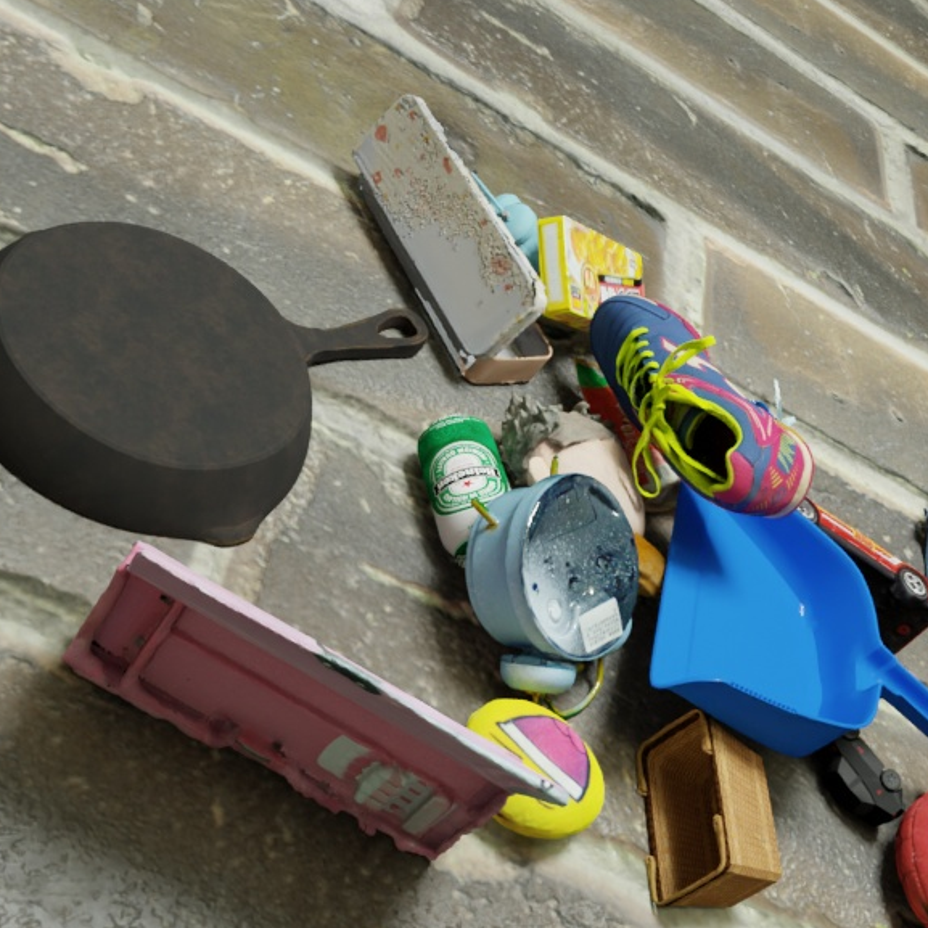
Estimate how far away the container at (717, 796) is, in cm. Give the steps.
Edges: (699, 711), (699, 908)
Physical size: about 12.3 cm
Apparent size = 908 - 711 = 197 px
Focal length: about 1480 px
Depth = focal length * physical size / apparent size = 1480 * 12.3 / 197 = 92.4 cm
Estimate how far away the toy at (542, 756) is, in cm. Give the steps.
Edges: (513, 697), (556, 840)
Physical size: about 8.8 cm
Apparent size = sqrt((556 - 513)^2 + (840 - 697)^2) = 149 px
Depth = focal length * physical size / apparent size = 1480 * 8.8 / 149 = 87.4 cm
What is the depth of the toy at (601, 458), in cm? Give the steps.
Edges: (503, 420), (665, 564)
Physical size: about 15.1 cm
Apparent size = sqrt((665 - 503)^2 + (564 - 420)^2) = 217 px
Depth = focal length * physical size / apparent size = 1480 * 15.1 / 217 = 103.0 cm
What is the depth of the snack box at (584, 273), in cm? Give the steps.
Edges: (574, 219), (574, 331)
Physical size: about 8.8 cm
Apparent size = 331 - 219 = 112 px
Depth = focal length * physical size / apparent size = 1480 * 8.8 / 112 = 116.3 cm
